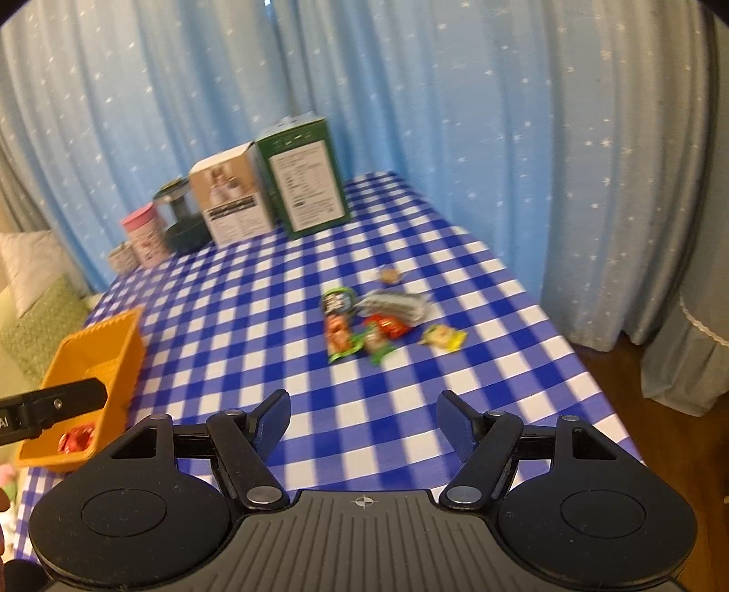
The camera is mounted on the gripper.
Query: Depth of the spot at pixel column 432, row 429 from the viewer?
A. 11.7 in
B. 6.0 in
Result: A. 11.7 in
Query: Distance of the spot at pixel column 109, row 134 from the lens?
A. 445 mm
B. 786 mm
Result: B. 786 mm
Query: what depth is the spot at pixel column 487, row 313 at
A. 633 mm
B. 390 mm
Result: B. 390 mm
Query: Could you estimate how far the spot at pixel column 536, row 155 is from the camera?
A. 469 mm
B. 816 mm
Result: B. 816 mm
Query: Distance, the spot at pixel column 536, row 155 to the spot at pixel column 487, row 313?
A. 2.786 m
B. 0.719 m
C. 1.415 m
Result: B. 0.719 m
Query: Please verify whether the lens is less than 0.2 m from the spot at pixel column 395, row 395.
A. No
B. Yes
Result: A. No
